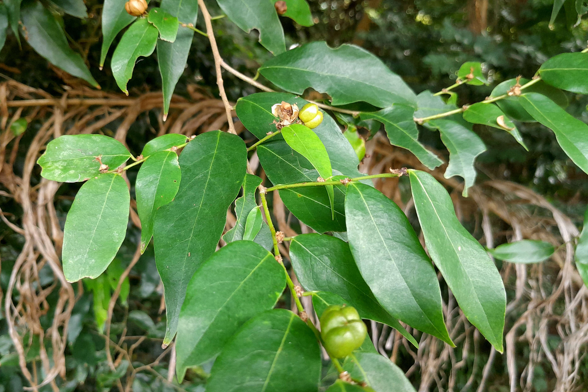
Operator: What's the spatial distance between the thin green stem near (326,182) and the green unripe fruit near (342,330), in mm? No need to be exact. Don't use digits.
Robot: fifty-two millimetres
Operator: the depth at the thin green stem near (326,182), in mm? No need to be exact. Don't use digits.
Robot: one hundred forty-four millimetres
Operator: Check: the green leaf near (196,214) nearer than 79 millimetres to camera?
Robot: no
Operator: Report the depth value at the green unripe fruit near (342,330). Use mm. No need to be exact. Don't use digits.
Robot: one hundred twelve millimetres
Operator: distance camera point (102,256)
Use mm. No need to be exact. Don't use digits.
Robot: one hundred thirty-nine millimetres
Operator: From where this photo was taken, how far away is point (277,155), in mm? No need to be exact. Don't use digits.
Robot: one hundred seventy millimetres
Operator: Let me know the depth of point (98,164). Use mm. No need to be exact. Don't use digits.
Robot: one hundred fifty-eight millimetres
